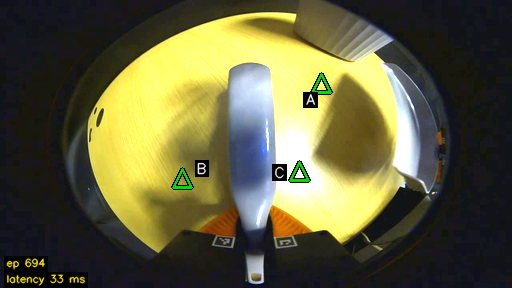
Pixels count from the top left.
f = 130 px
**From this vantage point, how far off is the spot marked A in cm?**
~15 centimeters

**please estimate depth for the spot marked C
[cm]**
~15 centimeters

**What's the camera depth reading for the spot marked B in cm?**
~14 centimeters

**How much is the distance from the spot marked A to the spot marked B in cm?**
~24 centimeters

